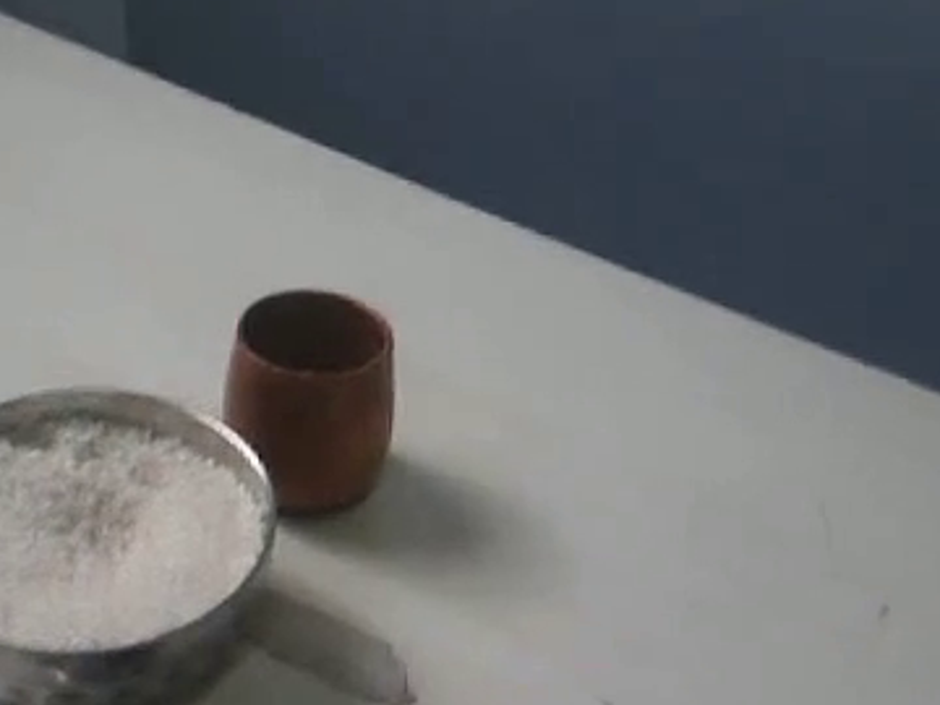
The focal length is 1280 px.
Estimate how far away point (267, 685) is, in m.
0.494
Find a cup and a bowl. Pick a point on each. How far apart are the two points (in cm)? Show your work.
Cup: pixel (304, 434), depth: about 52.6 cm
Bowl: pixel (171, 664), depth: about 43.8 cm
Gap in the image plane: about 9.3 cm
Depth gap = 52.6 - 43.8 = 8.8 cm
Straight-line distance = sqrt(gap in the image plane^2 + depth gap^2) = sqrt(9.3^2 + 8.8^2) = 12.8 cm
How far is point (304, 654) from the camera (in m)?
0.507
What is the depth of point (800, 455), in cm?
63.0
